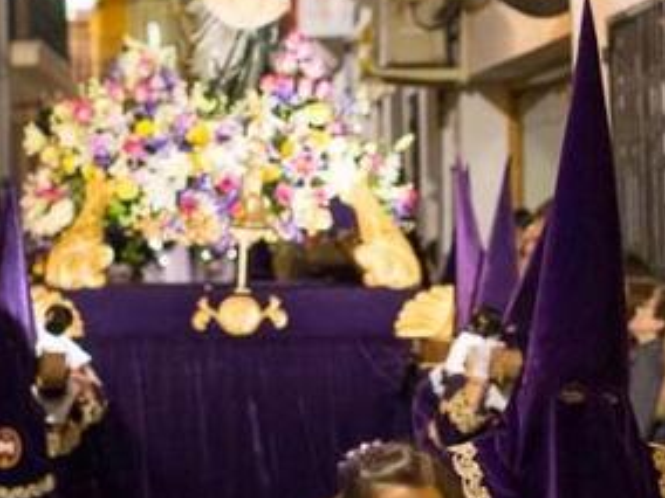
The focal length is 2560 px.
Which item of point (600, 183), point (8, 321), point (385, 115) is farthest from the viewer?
point (385, 115)

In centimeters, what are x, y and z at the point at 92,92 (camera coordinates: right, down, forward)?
(-88, -58, 948)

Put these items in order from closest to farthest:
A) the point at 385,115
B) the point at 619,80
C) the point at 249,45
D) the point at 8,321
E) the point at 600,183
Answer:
1. the point at 600,183
2. the point at 8,321
3. the point at 619,80
4. the point at 249,45
5. the point at 385,115

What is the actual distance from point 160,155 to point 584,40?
444cm

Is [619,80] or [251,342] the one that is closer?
[251,342]

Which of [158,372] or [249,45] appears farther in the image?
[249,45]

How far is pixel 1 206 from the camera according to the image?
851cm

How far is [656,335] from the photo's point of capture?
9704 millimetres

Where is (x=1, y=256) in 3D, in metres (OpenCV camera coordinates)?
(-1.07, 0.02, 8.35)

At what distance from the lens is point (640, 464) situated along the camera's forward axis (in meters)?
5.20

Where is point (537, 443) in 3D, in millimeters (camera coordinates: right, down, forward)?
(410, 389, 5113)

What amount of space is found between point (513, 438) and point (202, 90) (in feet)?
15.6

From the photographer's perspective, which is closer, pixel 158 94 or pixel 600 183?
pixel 600 183

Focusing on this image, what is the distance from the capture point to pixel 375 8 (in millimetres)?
18242

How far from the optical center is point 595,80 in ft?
16.9

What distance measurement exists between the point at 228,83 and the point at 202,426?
14.7 feet

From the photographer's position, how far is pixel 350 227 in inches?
386

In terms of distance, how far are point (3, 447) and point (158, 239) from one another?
4.59ft

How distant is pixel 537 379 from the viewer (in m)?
5.13

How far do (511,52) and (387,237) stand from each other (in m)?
5.29

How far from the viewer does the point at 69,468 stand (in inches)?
335

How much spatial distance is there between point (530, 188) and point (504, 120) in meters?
0.64

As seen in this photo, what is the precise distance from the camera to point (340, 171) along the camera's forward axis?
9.46 metres
